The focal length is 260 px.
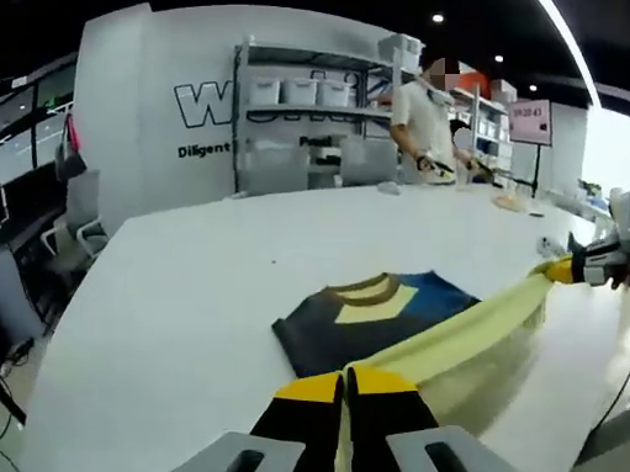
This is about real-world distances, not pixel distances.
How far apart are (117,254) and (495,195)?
6.036ft

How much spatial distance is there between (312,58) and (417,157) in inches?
67.71

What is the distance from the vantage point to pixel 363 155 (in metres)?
2.359

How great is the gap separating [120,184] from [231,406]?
262.2 centimetres

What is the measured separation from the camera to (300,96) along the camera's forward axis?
204.4 cm

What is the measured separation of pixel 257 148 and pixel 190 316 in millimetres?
1924

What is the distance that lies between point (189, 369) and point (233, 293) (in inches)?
6.78

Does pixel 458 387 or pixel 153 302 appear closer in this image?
pixel 458 387

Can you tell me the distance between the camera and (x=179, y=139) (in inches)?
87.25

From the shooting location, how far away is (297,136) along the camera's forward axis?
8.986ft

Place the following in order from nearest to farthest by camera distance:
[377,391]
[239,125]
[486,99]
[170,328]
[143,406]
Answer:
[377,391]
[143,406]
[170,328]
[239,125]
[486,99]

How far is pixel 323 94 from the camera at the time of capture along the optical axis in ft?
6.919

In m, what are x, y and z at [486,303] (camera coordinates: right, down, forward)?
(0.166, 0.064, 0.209)

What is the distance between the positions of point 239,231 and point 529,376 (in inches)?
28.10

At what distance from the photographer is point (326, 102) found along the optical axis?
2.145 m

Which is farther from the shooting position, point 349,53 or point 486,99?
point 486,99

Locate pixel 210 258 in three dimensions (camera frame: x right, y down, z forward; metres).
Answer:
(-0.235, 0.047, 0.554)

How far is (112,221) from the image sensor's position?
80.56 inches

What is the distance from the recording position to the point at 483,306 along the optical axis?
0.679 feet

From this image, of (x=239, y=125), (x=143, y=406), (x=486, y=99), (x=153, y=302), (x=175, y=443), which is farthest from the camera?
(x=486, y=99)

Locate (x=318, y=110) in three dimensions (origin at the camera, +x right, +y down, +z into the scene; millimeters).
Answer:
(19, -1114, 2135)

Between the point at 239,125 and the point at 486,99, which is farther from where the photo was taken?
the point at 486,99

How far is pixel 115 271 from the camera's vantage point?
486 mm
